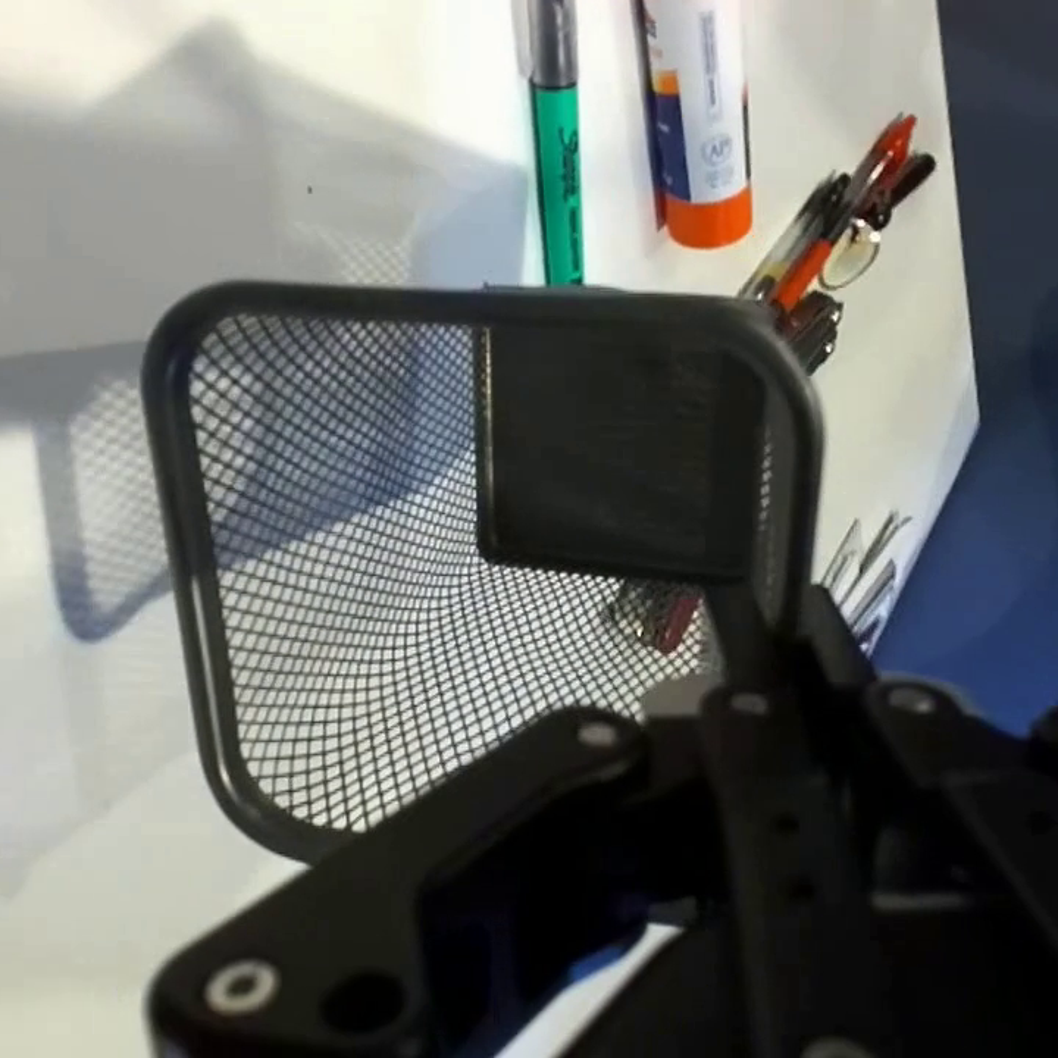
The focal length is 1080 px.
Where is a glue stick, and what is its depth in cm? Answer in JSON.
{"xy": [691, 185], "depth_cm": 32.6}
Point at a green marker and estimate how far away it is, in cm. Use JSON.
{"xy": [567, 181], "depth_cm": 28.8}
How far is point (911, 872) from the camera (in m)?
0.11
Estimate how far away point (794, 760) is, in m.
0.11
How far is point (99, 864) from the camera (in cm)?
25.0
